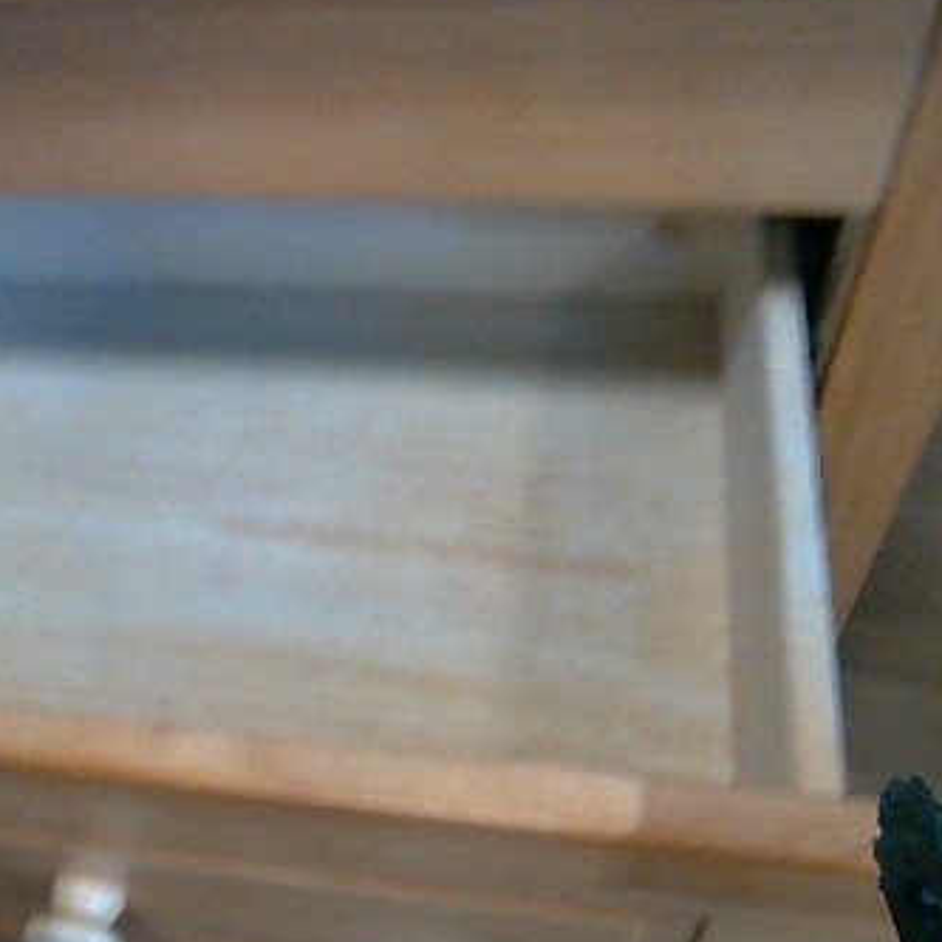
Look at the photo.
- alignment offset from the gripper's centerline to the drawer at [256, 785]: 20 millimetres to the left / 78 millimetres down.
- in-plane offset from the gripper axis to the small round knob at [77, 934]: 66 millimetres to the left / 141 millimetres down.
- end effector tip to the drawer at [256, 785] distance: 127 millimetres.
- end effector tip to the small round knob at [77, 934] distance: 195 millimetres.
